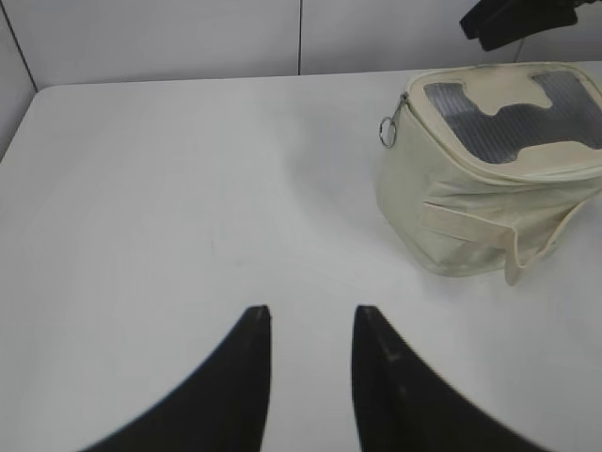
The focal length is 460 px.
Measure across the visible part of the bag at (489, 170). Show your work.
Actual size ~ 18.7 cm
Endpoints: (489, 66), (489, 270)
Size in pixels = 270 - 66 = 204 px
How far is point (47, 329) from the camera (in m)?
0.391
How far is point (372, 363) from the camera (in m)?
0.092
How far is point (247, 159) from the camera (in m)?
0.551
